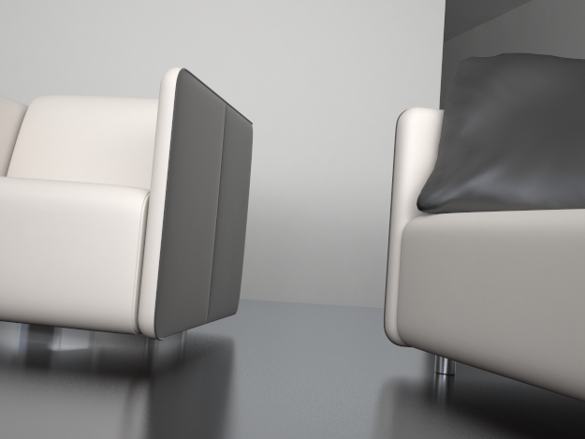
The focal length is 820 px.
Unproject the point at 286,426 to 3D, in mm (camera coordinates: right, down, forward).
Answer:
(-9, 317, 1302)

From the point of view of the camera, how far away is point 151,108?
97.9 inches

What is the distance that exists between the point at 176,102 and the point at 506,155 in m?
0.78

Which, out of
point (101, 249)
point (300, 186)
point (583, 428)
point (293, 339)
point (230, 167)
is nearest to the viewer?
point (583, 428)

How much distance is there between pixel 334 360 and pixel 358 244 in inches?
84.7

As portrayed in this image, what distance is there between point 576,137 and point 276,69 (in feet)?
7.86

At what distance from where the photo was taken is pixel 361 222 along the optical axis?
13.9ft

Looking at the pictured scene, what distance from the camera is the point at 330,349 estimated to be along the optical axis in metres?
2.33

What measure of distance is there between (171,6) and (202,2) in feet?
0.51

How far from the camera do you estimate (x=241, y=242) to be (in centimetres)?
256

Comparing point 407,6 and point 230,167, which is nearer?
point 230,167

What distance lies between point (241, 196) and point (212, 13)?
1.80 meters

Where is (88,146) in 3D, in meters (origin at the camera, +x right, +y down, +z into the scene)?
(-0.61, -0.22, 2.45)

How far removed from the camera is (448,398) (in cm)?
169

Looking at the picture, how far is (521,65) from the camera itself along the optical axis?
2.07m

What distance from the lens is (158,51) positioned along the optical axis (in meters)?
3.96

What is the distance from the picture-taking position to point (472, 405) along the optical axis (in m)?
1.63

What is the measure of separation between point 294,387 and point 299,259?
8.14 feet

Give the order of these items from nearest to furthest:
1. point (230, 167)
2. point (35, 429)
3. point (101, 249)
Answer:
1. point (35, 429)
2. point (101, 249)
3. point (230, 167)

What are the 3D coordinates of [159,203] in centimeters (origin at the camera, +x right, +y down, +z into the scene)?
(-29, -4, 180)

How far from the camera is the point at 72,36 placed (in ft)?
12.6

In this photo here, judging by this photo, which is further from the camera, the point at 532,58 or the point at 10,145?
the point at 10,145

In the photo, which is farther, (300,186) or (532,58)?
(300,186)
